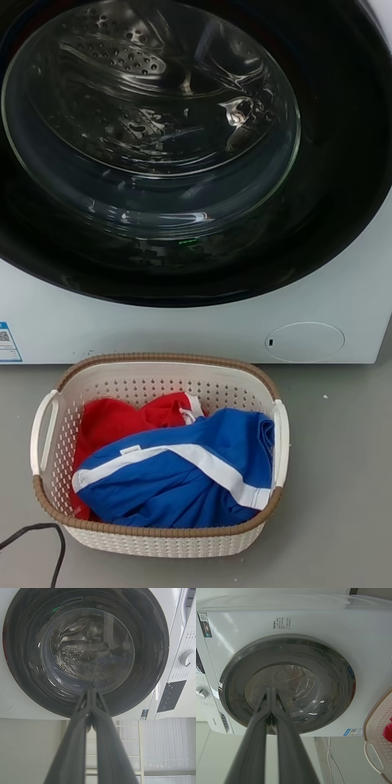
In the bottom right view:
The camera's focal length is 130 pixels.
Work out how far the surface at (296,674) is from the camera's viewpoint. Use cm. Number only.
52.5
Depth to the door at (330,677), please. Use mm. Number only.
461
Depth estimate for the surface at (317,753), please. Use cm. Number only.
137.7
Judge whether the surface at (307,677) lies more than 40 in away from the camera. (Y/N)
N.
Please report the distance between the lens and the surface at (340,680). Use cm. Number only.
46.6
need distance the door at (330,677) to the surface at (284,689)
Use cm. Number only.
18.8
